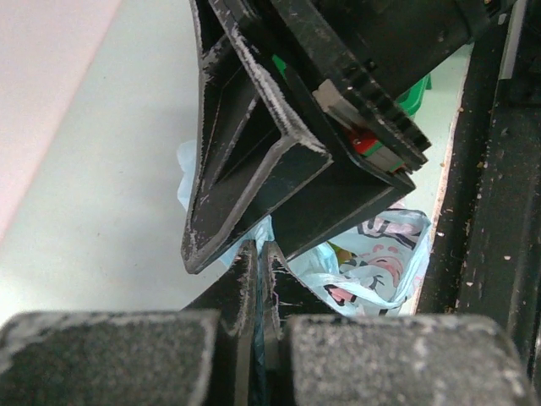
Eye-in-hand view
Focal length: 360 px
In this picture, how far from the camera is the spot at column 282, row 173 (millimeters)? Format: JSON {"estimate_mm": 110}
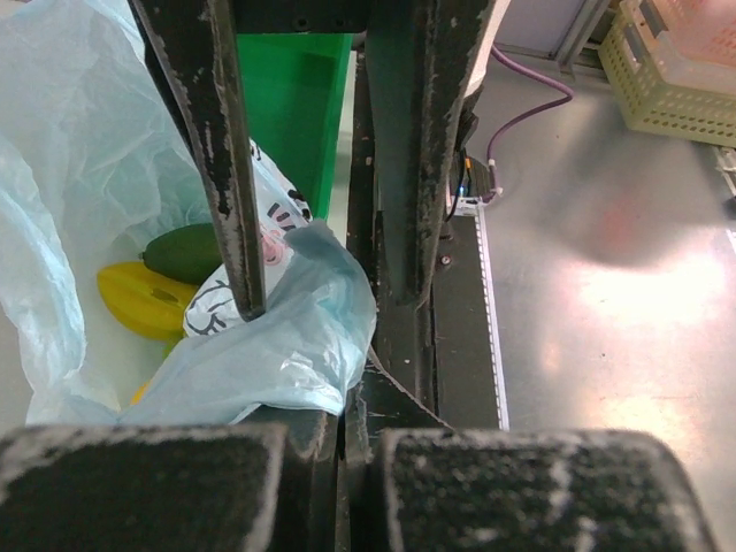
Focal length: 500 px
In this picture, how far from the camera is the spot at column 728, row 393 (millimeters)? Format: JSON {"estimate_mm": 529}
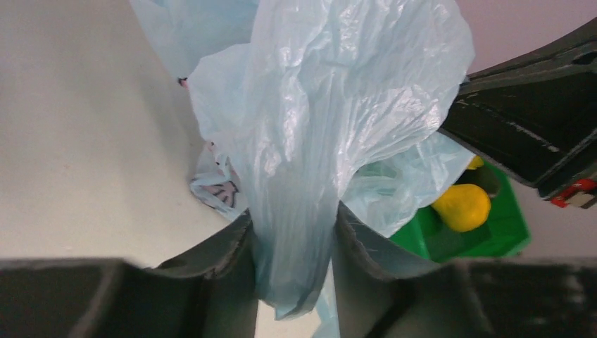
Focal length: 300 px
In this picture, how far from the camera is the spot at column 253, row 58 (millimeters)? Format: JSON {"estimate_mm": 114}
